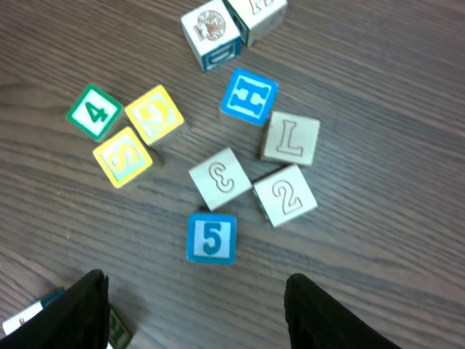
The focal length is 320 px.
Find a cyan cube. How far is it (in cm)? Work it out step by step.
Pixel: (249, 97)
Endpoints: (226, 91), (270, 108)
Apparent size = sqrt((270 - 226)**2 + (108 - 91)**2) = 47 px
Real size ~ 3.0 cm
Distance = focal length * real size / apparent size = 320 * 3.0 / 47 = 20.4 cm
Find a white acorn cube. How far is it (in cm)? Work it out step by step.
Pixel: (208, 24)
Endpoints: (191, 45), (235, 23)
Apparent size = sqrt((235 - 191)**2 + (45 - 23)**2) = 49 px
Real size ~ 3.2 cm
Distance = focal length * real size / apparent size = 320 * 3.2 / 49 = 20.9 cm
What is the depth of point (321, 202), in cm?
22.0
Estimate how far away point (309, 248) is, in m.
0.219
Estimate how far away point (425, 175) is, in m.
0.215
